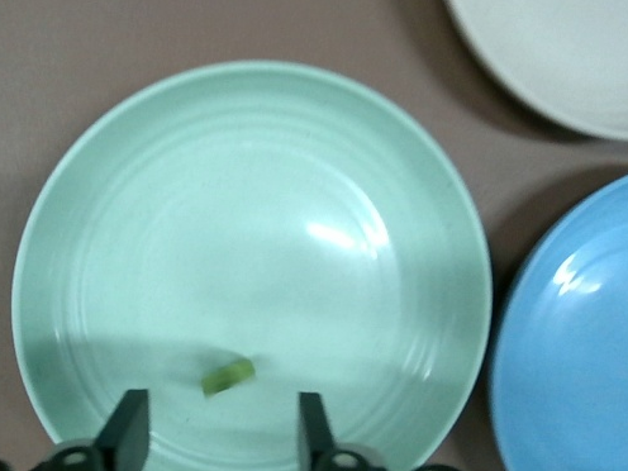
From the fingertips, the distance to the pale green plate at (258, 212) comes to 96 millimeters.
Projected onto the approach axis, the distance from the fingertips to the blue plate at (574, 355) comes to 87 millimeters.
The sideways correction needed to align the end effector with the blue plate at (574, 355) is 176 millimeters to the right.
